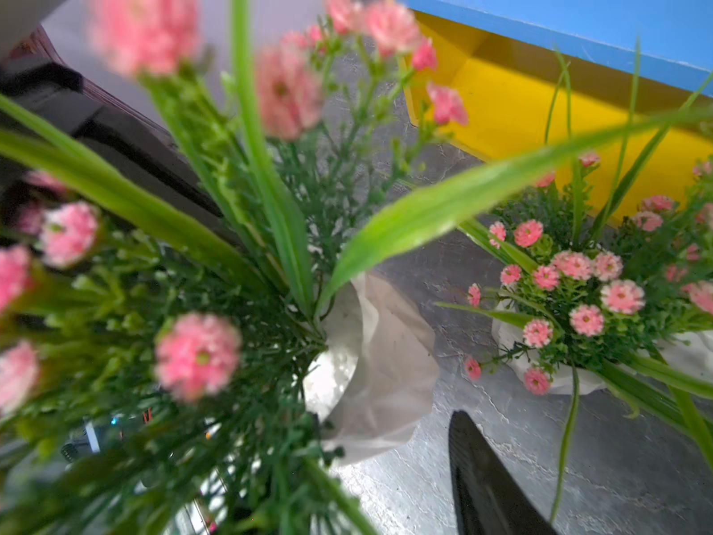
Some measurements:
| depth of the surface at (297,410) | 8.3 centimetres |
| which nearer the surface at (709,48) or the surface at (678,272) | the surface at (678,272) |
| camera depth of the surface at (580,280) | 10.8 centimetres |
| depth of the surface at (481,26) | 18.9 centimetres |
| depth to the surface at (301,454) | 6.8 centimetres |
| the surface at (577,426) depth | 21.3 centimetres |
